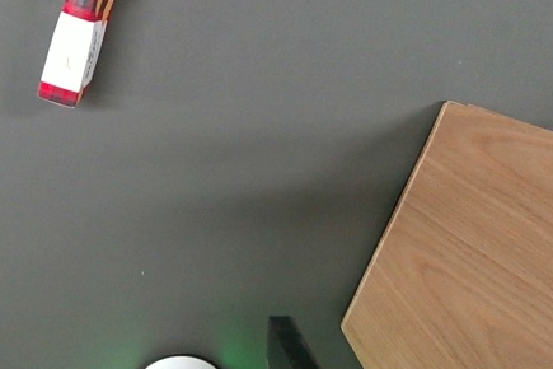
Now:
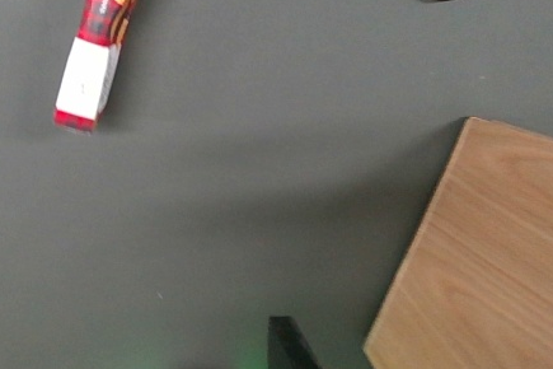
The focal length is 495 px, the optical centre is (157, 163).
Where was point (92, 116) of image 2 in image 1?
[76, 89]
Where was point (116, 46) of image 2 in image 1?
[102, 22]
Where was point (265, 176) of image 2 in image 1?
[247, 155]
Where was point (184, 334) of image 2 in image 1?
[166, 311]
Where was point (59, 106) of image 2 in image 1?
[44, 80]
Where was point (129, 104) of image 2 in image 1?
[114, 82]
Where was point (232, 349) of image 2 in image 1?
[212, 326]
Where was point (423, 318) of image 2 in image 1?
[397, 295]
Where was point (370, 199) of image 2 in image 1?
[349, 180]
